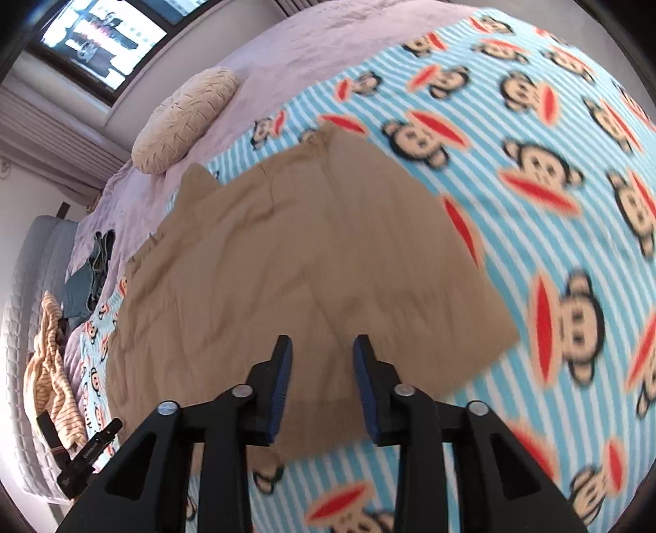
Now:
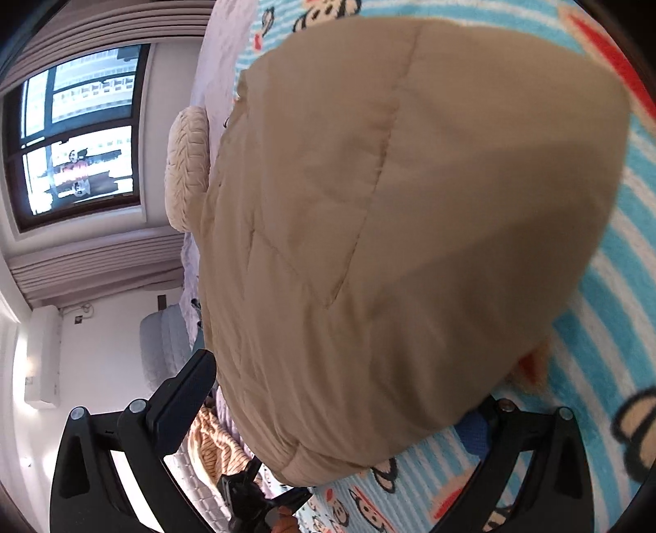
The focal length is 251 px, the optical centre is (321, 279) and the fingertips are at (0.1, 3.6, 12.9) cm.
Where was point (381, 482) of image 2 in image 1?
[259, 484]
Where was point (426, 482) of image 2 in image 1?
[309, 487]
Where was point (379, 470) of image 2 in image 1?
[262, 473]
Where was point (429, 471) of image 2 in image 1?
[315, 477]
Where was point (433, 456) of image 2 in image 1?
[322, 465]
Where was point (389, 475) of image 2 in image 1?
[271, 478]
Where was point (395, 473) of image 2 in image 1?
[279, 476]
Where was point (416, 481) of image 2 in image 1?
[298, 485]
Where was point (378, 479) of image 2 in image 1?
[257, 481]
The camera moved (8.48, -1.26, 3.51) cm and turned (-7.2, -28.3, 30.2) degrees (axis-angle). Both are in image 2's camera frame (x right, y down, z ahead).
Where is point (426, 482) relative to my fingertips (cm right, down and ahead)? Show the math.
Same point in image 1: (309, 487)
Lens distortion: large, but it mostly cancels out here
Corrected for the turn = (309, 487) rotated by (7.2, 28.3, -30.2) degrees = (548, 418)
Shift in x = 548 - 426 = 122 px
Pixels from centre = 548 - 321 = 227 px
Depth = (focal length * move right - pixels from centre * move ahead) / shift = (251 * 8.48 - 227 * 3.51) / 122 = (2128.48 - 796.77) / 122 = 1331.71 / 122 = 10.9 cm
Right of the camera ~ 6.6 cm
Down from the camera ~ 12.8 cm
Offset = (right, down, depth) - fingertips = (6.6, 12.8, 10.9) - (0.1, 3.6, 12.9) = (6.5, 9.2, -2.0) cm
Between the fingers? no
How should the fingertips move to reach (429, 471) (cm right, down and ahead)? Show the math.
Same point in image 1: (315, 477)
Lens distortion: large, but it mostly cancels out here
Corrected for the turn = (315, 477) rotated by (7.2, 28.3, -30.2) degrees = (550, 407)
Shift in x = 550 - 429 = 121 px
Pixels from centre = 550 - 321 = 229 px
Depth = (focal length * move right - pixels from centre * move ahead) / shift = (251 * 8.48 - 229 * 3.51) / 121 = (2128.48 - 803.79) / 121 = 1324.69 / 121 = 10.9 cm
Right of the camera ~ 6.5 cm
Down from the camera ~ 11.7 cm
Offset = (right, down, depth) - fingertips = (6.5, 11.7, 10.9) - (0.1, 3.6, 12.9) = (6.4, 8.1, -2.0) cm
Between the fingers? no
